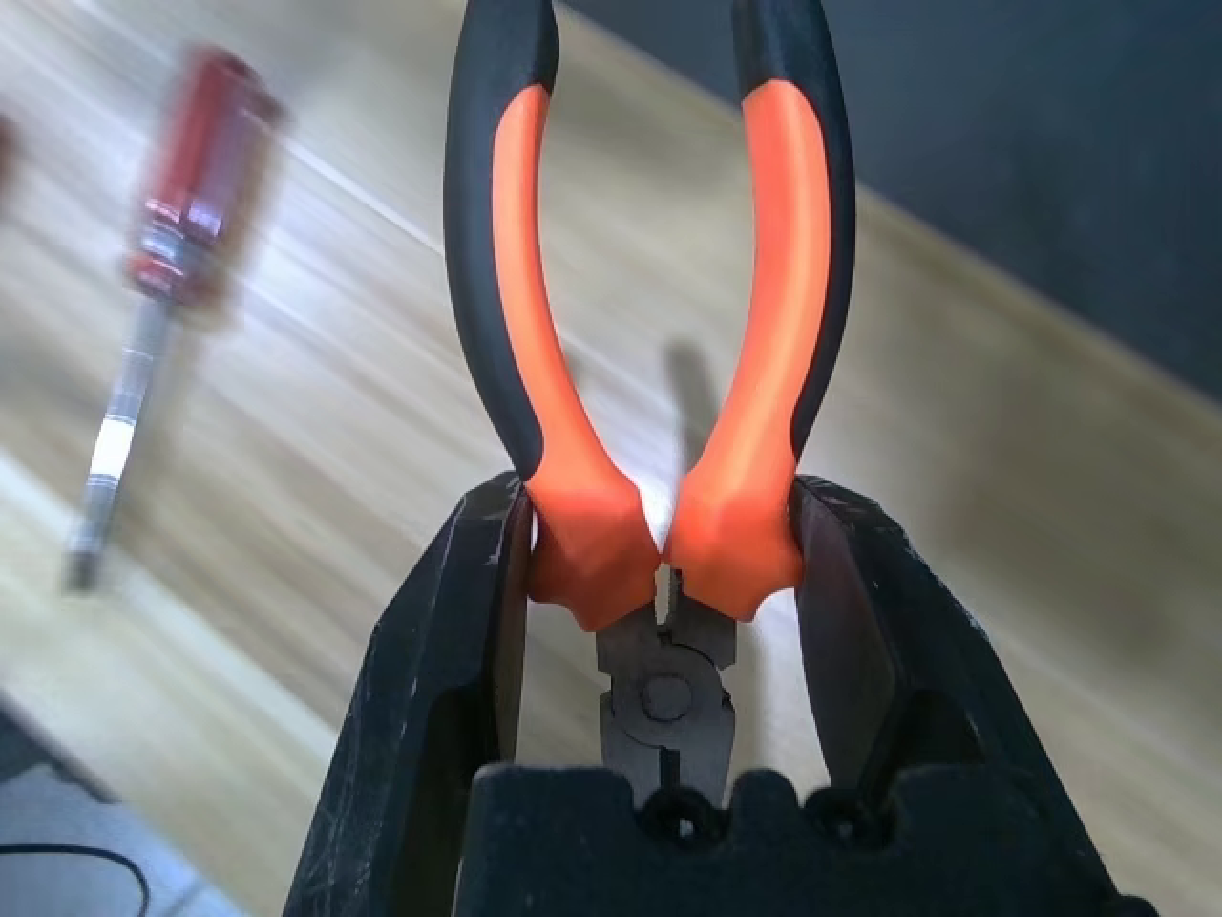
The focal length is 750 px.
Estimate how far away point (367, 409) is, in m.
0.24
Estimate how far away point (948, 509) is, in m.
0.22
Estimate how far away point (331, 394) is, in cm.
24.0
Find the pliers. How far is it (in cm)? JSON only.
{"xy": [732, 553], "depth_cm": 10.9}
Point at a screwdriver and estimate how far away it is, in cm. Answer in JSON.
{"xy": [222, 115], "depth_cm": 25.0}
